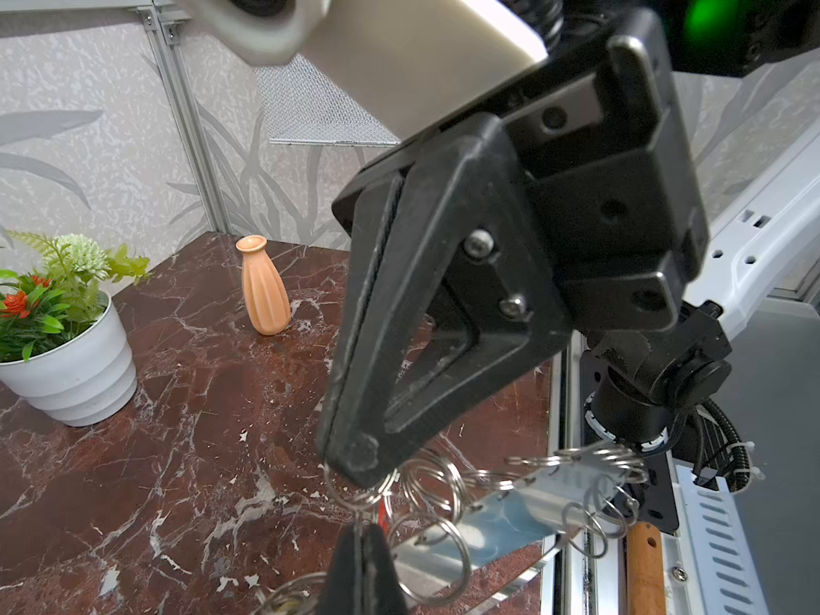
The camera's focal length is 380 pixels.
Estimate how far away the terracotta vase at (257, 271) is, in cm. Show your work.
Physical size ≈ 12.9 cm
Edges: (247, 236), (276, 333)
Size in the image = √((276 - 247)² + (333 - 236)²) = 101 px
Depth = focal length · physical size / size in the image = 380 · 12.9 / 101 = 48.5 cm
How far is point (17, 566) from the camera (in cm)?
33.4
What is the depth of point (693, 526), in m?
0.313
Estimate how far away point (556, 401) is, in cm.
42.2
